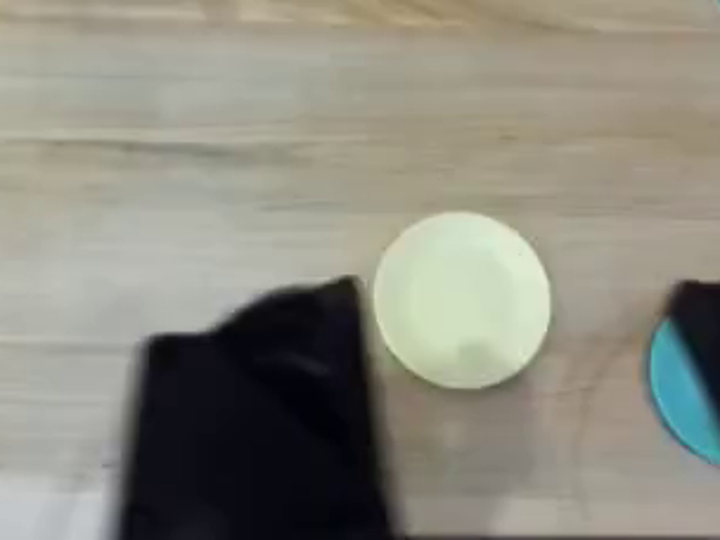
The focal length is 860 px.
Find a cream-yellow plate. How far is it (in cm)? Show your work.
Location: (463, 285)
Endpoints: (375, 300), (550, 300)
Span in the image = 550 − 375 = 175 px
Physical span ≈ 11.3 cm
Distance from the camera = focal length × physical span ÷ span in the image = 860 × 11.3 ÷ 175 = 55.5 cm
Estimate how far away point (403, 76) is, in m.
0.601
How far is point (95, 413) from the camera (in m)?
0.544
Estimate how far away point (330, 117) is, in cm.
59.3
